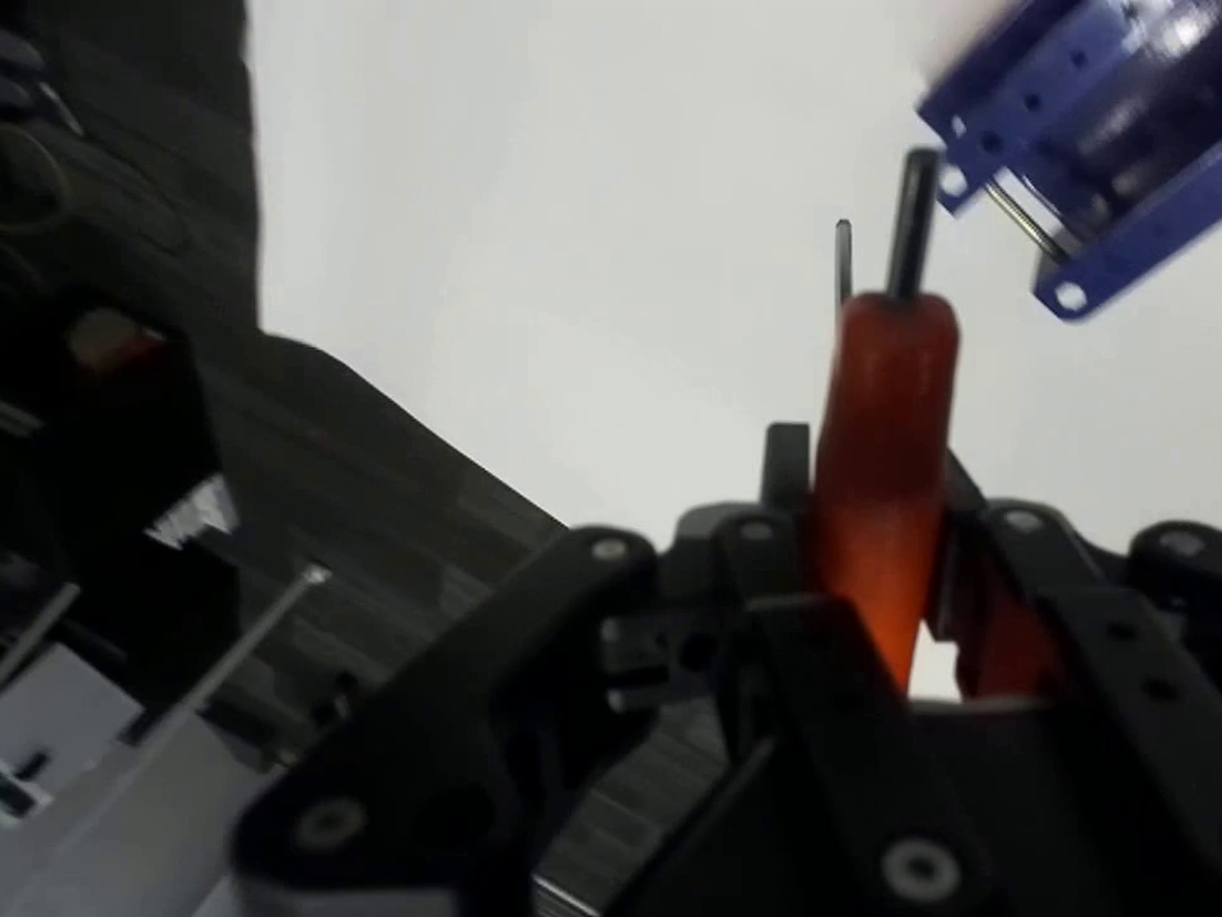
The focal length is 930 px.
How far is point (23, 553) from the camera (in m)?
2.187
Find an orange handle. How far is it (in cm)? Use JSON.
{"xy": [884, 431], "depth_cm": 13.6}
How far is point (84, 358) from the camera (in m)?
2.116
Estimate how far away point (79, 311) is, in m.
2.237
